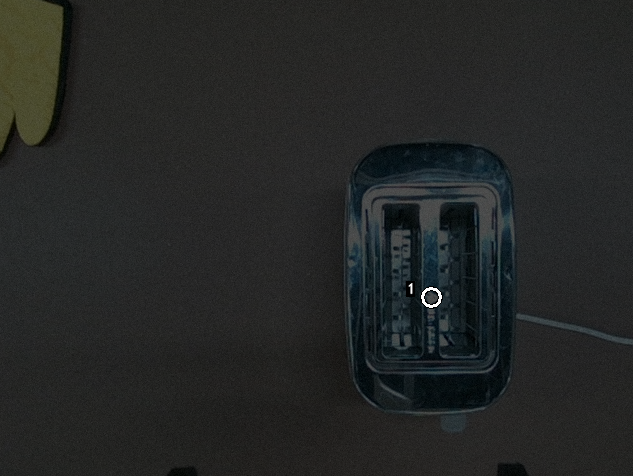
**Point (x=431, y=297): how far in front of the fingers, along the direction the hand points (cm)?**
29.9

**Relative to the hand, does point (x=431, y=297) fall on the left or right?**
right

